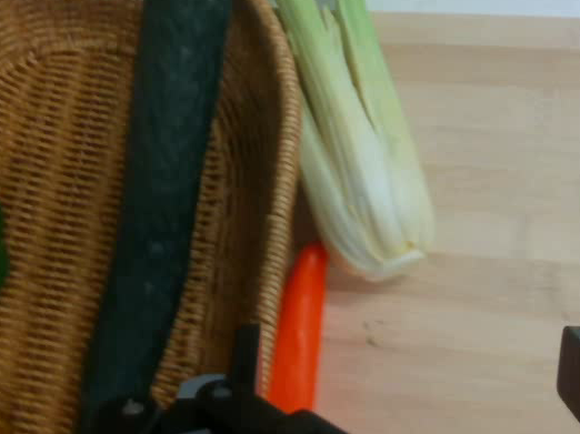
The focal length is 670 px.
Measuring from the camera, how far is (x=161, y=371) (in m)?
0.326

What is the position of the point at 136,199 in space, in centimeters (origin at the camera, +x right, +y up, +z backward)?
(-6.5, 0.8, -28.7)

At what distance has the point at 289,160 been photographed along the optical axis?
28.3 centimetres

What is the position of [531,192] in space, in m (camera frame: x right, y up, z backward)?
(0.125, 0.013, -0.350)

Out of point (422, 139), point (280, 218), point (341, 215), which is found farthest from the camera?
point (422, 139)

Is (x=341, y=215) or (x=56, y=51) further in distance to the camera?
(x=56, y=51)

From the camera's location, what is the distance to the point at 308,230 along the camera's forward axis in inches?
13.81

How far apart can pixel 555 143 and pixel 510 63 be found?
0.052m

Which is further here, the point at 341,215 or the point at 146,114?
the point at 341,215

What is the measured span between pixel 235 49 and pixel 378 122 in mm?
80

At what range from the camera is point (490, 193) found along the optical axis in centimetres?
35.2

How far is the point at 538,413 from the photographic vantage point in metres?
0.319

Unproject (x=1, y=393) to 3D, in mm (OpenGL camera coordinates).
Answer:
(-142, -87, -334)

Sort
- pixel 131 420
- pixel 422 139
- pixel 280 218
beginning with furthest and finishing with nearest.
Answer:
pixel 422 139, pixel 280 218, pixel 131 420

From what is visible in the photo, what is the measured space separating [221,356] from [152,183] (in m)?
0.095

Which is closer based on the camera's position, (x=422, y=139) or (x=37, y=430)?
(x=37, y=430)

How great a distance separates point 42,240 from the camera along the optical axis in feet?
1.177

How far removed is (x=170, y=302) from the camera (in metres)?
0.299

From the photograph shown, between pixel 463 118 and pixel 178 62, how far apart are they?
164 mm

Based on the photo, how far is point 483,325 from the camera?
1.094ft

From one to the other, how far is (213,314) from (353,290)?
2.85 inches

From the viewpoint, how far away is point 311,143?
0.328 meters

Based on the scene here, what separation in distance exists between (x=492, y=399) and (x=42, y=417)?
21.8 cm
